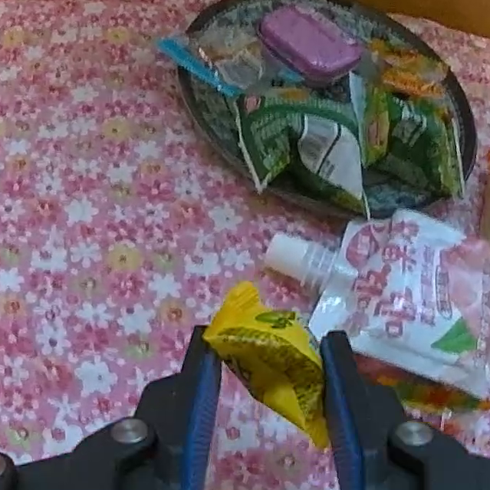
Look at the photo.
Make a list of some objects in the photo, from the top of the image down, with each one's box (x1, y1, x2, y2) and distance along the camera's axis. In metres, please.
1. purple soap bar: [259, 5, 363, 84], 0.256 m
2. blue clear snack packet: [158, 25, 303, 98], 0.232 m
3. orange snack packet: [368, 39, 449, 99], 0.255 m
4. green snack packet: [361, 86, 465, 196], 0.220 m
5. green snack packet: [237, 87, 369, 217], 0.190 m

